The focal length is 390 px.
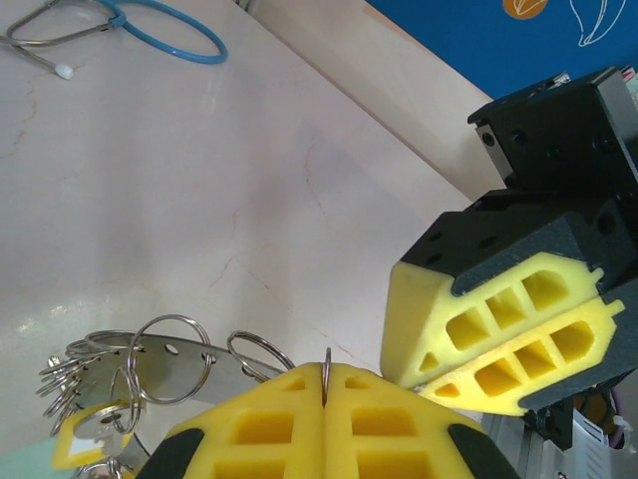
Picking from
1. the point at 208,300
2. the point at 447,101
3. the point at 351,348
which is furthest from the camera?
the point at 447,101

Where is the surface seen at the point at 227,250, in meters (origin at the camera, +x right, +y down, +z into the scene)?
(-0.072, 0.009, 0.307)

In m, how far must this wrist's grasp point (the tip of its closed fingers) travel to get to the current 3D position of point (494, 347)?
0.051

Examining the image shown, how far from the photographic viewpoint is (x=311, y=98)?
59.9 cm

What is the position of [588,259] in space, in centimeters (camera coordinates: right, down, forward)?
(7.2, 0.6, 10.4)

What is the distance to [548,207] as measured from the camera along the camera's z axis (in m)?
0.121

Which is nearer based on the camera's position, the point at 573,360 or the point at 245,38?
the point at 573,360

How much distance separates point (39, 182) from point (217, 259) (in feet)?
0.430

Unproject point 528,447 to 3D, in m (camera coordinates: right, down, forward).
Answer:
(0.174, 0.174, 0.323)

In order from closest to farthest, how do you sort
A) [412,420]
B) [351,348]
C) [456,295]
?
[412,420], [456,295], [351,348]

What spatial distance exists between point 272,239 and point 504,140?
235 mm

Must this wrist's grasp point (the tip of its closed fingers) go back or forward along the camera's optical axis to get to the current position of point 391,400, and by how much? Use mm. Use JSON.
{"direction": "back", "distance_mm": 21}

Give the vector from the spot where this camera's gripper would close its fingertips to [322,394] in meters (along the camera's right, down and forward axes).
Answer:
(-0.001, -0.005, -0.018)

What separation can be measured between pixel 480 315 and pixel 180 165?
30.7cm

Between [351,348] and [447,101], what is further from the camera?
[447,101]

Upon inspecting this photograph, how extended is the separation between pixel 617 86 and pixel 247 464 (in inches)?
4.63

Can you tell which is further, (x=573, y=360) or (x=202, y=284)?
(x=202, y=284)

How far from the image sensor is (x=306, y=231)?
37.2 cm

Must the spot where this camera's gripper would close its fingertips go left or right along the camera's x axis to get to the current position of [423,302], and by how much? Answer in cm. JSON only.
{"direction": "right", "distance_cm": 2.9}

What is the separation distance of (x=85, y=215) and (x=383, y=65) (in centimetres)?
59.8

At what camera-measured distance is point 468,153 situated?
2.235ft

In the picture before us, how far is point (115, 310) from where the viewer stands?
23.2 centimetres

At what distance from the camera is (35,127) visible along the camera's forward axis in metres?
0.296

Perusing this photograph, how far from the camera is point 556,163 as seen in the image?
11.8 cm

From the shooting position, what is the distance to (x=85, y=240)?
0.253 m

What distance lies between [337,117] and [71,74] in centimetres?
35.5

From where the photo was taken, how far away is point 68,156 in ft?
0.962
